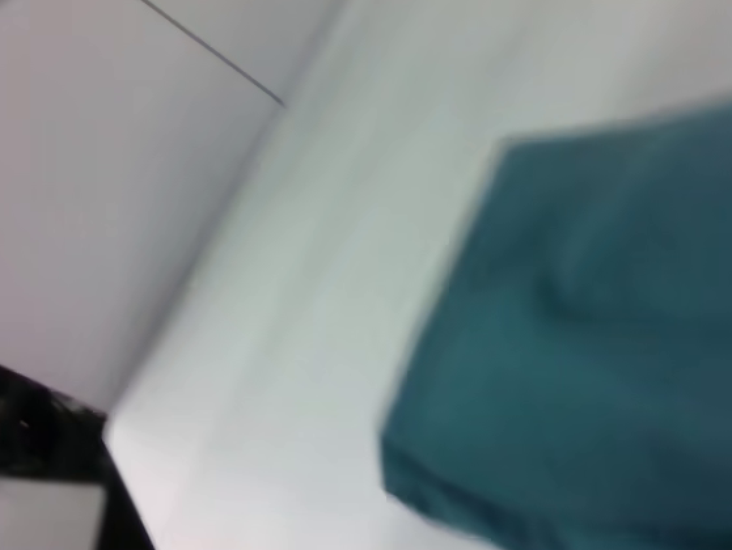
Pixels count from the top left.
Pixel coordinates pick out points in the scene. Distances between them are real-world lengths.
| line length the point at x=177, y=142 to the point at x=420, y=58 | 353 mm. |
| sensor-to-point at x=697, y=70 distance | 389 mm. |
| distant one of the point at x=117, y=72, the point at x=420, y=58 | The point at x=117, y=72. |
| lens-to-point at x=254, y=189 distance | 857 mm. |
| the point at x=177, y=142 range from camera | 899 mm. |
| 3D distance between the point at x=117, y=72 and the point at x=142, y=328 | 286 mm. |
